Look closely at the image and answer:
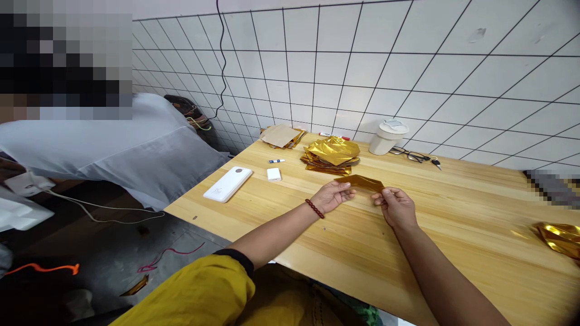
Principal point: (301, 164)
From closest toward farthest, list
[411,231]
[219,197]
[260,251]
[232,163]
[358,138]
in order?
[260,251]
[411,231]
[219,197]
[232,163]
[358,138]

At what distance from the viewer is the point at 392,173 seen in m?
0.49

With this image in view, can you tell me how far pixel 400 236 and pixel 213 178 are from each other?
563 millimetres

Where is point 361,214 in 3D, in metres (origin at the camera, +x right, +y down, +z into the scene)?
(0.157, 0.175, 0.377)

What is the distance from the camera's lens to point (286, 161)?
1.748ft

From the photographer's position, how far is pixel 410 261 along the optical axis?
291mm

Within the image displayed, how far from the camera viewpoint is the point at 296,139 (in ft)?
2.03

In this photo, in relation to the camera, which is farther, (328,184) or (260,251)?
(328,184)

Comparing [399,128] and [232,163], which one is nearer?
[399,128]

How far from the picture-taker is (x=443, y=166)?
529mm

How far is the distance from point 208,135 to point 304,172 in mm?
983

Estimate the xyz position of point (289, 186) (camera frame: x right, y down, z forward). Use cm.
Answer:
(-4.0, 9.0, 45.1)

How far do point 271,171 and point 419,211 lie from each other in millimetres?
451

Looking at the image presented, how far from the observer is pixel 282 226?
310 millimetres

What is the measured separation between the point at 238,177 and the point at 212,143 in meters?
0.98

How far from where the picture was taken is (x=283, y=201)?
41.0cm

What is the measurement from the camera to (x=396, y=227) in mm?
325

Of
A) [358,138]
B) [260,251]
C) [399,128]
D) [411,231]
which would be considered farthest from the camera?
[358,138]

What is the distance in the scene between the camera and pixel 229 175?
0.45 metres

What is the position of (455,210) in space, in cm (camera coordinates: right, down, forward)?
(42.4, 17.0, 39.5)

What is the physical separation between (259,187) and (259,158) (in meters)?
0.16

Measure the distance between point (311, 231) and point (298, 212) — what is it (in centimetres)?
6.9

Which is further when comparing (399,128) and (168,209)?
(399,128)
